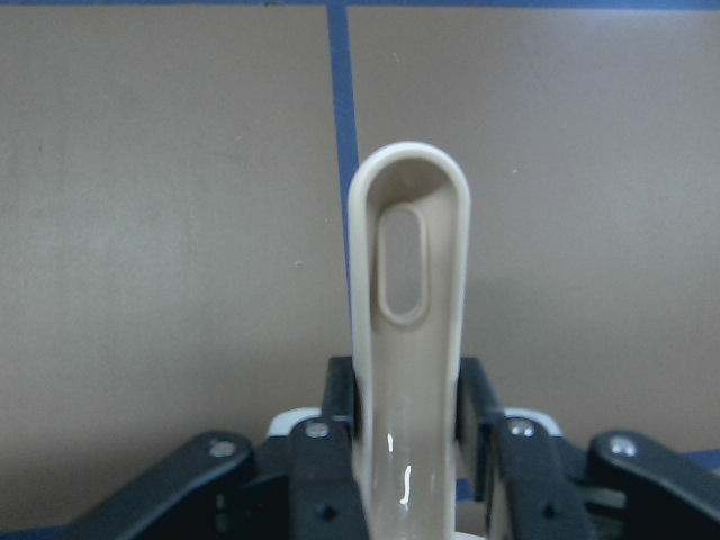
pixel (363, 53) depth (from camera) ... 10.3 inches.
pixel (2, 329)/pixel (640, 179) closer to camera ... Pixel (2, 329).
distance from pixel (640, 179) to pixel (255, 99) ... 7.8 inches.
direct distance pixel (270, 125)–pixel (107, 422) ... 6.0 inches.
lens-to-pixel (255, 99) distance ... 9.9 inches.
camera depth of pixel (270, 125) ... 9.9 inches.
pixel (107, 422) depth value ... 8.6 inches.
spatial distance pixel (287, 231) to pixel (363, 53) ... 3.9 inches.
